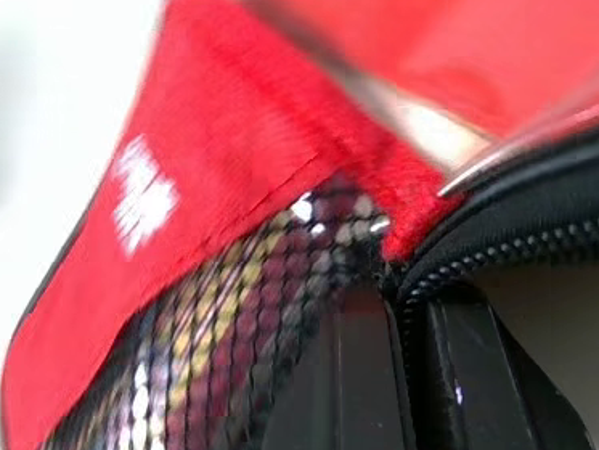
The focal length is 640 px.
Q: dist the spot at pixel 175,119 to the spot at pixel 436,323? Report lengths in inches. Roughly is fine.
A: Around 3 inches.
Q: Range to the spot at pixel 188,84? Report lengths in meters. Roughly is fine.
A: Around 0.13 meters.
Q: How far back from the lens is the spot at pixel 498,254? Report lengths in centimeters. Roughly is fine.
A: Around 7 centimeters.
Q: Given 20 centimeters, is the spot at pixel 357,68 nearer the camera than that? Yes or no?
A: Yes.
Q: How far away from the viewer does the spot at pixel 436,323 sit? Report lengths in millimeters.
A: Around 75 millimeters.
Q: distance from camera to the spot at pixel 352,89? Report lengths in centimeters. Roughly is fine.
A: Around 12 centimeters.
